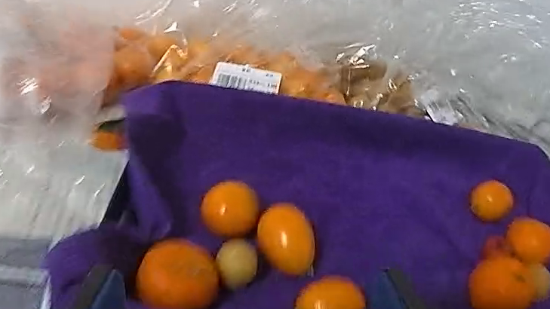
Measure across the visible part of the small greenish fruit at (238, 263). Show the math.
True size: about 2.6 cm
Endpoints: (228, 240), (247, 284)
Size in pixels = sqrt((247 - 228)^2 + (284 - 240)^2) = 48 px
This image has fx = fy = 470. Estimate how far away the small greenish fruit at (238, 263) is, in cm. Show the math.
Depth = focal length * true size / size in pixels = 470 * 2.6 / 48 = 25.5 cm
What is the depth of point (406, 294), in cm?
9.4
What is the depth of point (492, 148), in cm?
35.6
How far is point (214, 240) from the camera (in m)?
0.277
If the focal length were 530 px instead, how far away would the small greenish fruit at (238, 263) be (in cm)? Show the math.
Depth = focal length * true size / size in pixels = 530 * 2.6 / 48 = 28.7 cm
